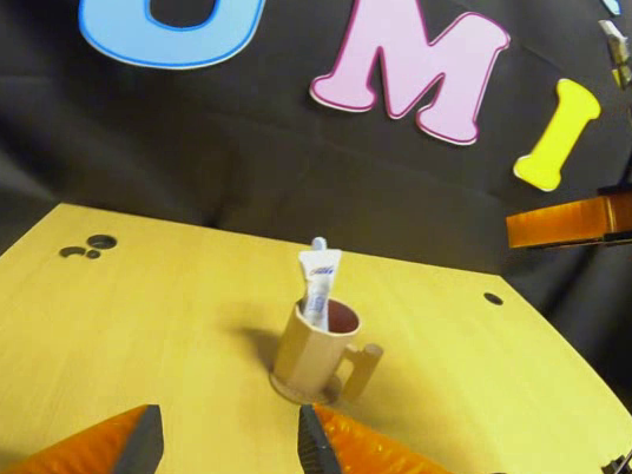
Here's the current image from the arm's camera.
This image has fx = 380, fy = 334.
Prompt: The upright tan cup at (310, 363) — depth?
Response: 0.380 m.

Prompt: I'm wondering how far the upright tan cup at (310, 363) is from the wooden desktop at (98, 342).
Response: 0.246 m.

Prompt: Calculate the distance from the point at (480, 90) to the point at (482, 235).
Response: 0.370 m.

